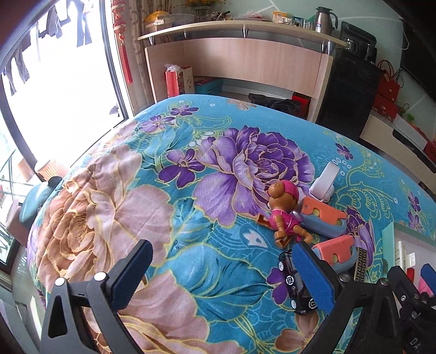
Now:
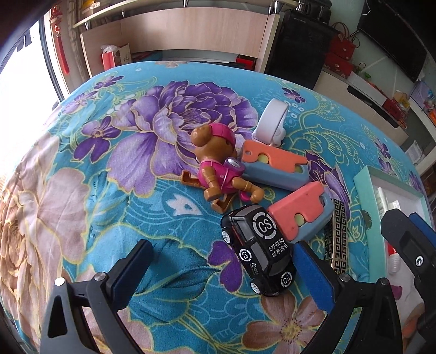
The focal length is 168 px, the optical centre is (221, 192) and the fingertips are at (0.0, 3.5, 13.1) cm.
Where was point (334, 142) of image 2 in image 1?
[372, 198]
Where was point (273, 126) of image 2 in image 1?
[327, 186]
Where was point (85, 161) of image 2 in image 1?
[171, 185]
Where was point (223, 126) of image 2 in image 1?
[291, 184]
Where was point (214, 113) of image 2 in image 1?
[282, 166]
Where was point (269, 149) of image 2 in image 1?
[321, 204]
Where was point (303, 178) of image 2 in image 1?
[341, 230]
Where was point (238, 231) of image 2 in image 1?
[288, 263]
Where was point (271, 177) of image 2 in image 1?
[319, 227]
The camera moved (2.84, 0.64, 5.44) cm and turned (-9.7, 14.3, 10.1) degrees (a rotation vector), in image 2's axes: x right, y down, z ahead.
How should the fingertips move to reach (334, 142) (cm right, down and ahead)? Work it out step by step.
In image 1: (372, 198)
Lens distortion: too large to triangulate
Estimated depth ~ 20.5 cm
Right of the camera ~ 17.4 cm
Down from the camera ~ -7.7 cm
From the fingertips = (right, down, depth) - fingertips = (17.4, -7.7, 20.5) - (0.0, 3.5, 13.1) = (17.4, -11.2, 7.4) cm
Between the fingers? no
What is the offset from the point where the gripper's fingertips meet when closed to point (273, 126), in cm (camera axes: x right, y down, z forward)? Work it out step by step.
In image 1: (327, 186)
Lens distortion: too large to triangulate
Estimated depth ~ 15.0 cm
Right of the camera ~ 5.2 cm
Down from the camera ~ -6.4 cm
From the fingertips = (right, down, depth) - fingertips = (5.2, -6.4, 15.0) - (0.0, 3.5, 13.1) = (5.2, -9.9, 1.9) cm
Between the fingers? no
